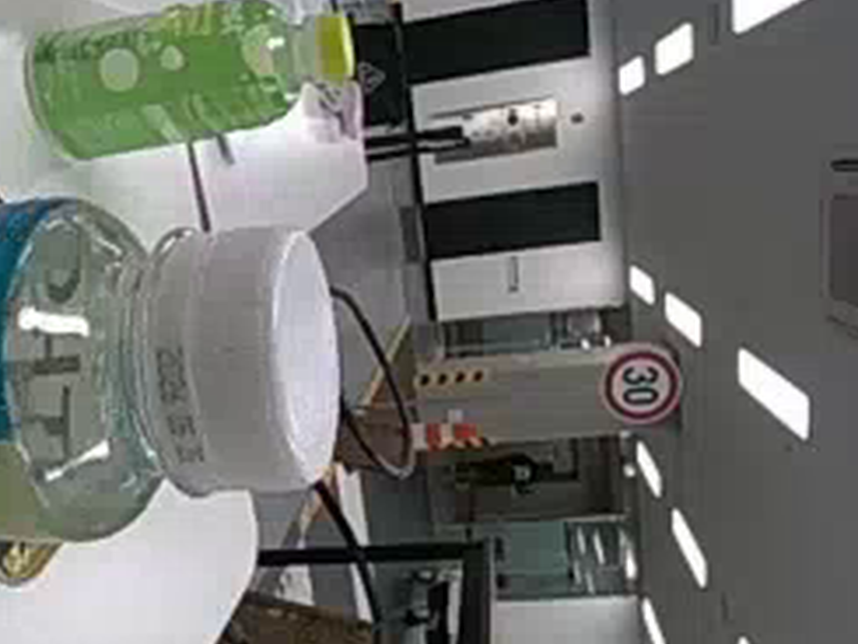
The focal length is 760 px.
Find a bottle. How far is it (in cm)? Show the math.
Location: (187, 75)
Edge pixels: (31, 106), (347, 39)
Apparent span = sqrt((347 - 31)^2 + (106 - 39)^2) = 323 px
Physical span ≈ 15.3 cm
Distance from the camera = focal length * physical span / apparent span = 760 * 15.3 / 323 = 36.0 cm
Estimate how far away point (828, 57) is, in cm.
356.1
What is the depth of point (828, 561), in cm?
417.5
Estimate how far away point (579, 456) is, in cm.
935.9
